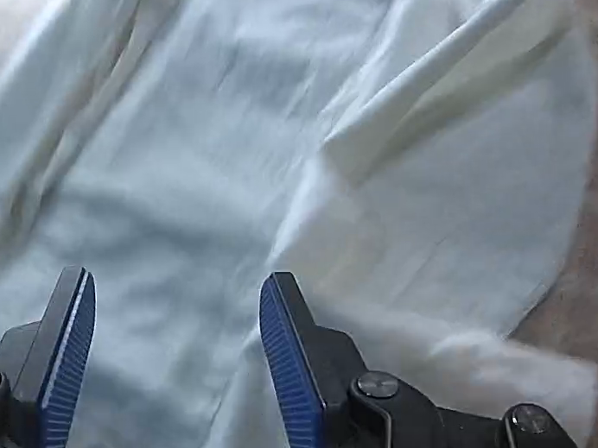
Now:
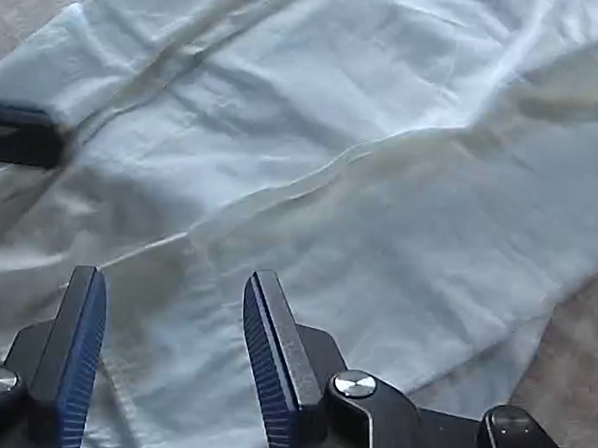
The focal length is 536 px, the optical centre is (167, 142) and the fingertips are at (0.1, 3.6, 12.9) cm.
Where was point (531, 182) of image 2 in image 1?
[443, 206]
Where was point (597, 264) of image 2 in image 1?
[547, 282]
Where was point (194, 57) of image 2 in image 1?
[45, 190]
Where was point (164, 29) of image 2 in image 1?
[11, 171]
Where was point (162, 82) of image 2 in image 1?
[23, 230]
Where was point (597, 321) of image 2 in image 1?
[562, 342]
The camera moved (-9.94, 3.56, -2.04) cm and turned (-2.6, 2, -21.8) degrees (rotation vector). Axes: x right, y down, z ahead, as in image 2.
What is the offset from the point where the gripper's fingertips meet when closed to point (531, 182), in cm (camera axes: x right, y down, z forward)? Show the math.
Match in image 1: (443, 206)
Lens distortion: too large to triangulate
Estimated depth: about 23.9 cm
Right of the camera: about 19.5 cm
Down from the camera: about 2.1 cm
From the fingertips = (right, down, depth) - fingertips = (19.5, 2.1, 23.9) - (0.1, 3.6, 12.9) = (19.4, -1.5, 11.0) cm
Would closing now pinch that exact spot? no
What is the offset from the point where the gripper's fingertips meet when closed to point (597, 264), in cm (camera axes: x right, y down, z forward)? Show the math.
Match in image 1: (547, 282)
Lens distortion: too large to triangulate
Estimated depth: about 19.6 cm
Right of the camera: about 21.2 cm
Down from the camera: about 6.0 cm
From the fingertips = (right, down, depth) - fingertips = (21.2, 6.0, 19.6) - (0.1, 3.6, 12.9) = (21.1, 2.4, 6.7) cm
Would closing now pinch that exact spot? no
